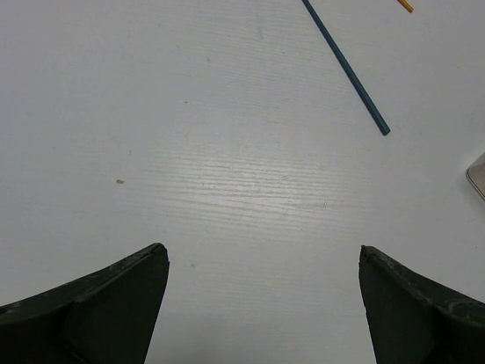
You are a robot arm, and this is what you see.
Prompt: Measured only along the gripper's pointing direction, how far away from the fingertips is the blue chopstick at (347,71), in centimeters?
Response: Around 27.6 centimeters to go.

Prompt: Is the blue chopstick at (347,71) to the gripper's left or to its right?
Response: Going by the photo, right.

